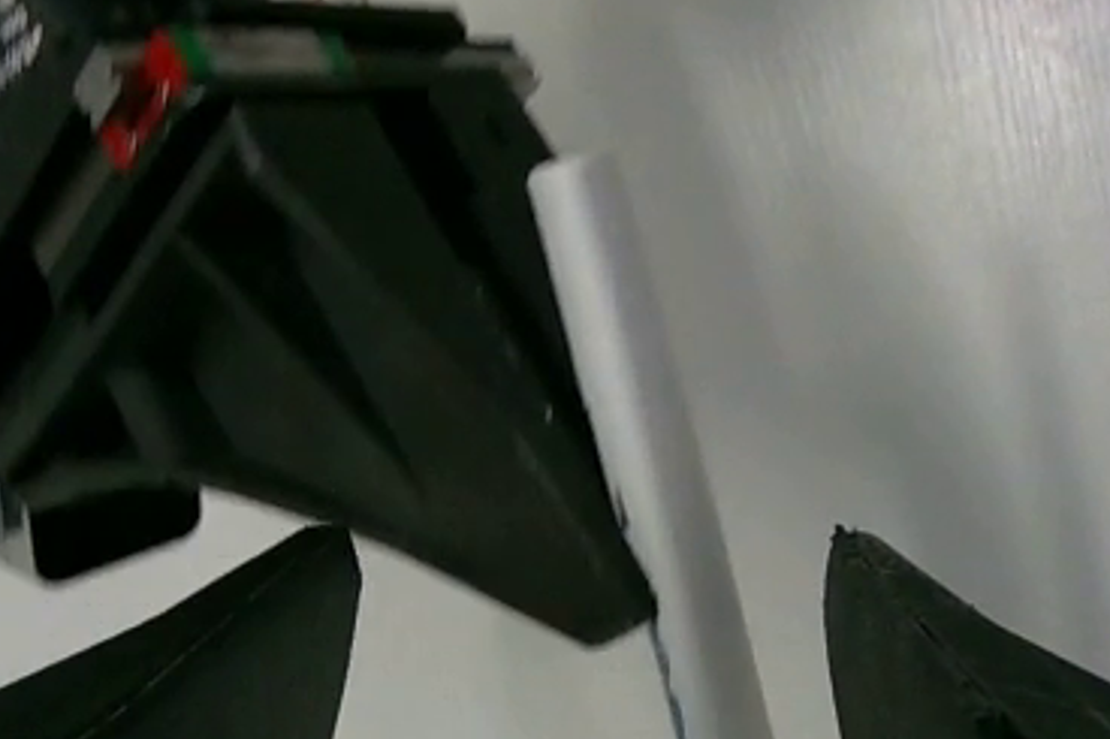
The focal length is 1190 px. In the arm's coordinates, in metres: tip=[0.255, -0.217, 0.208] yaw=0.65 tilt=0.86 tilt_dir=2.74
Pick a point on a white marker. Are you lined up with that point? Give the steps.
White marker: at (616, 342)
Where the gripper would land if lowered straight down: (579, 558)
Error right in the picture: about 0.003 m
Error up in the picture: about 0.028 m
Picture right, in the arm's axes = (cos(yaw), sin(yaw)) = (cos(0.65), sin(0.65)) = (0.796, 0.605)
Picture up, in the arm's axes = (-sin(yaw), cos(yaw)) = (-0.605, 0.796)
Move = error right * picture right + error up * picture up = 0.003 * (0.796, 0.605) + 0.028 * (-0.605, 0.796) = (-0.015, 0.024) m
Target = tip + move = (0.255, -0.217) + (-0.015, 0.024) = (0.240, -0.193) m
Length of the move = sqrt((-0.015)^2 + 0.024^2) = 0.028 m
Lined up (within 0.02 m)? 0.028 >= 0.02, so no
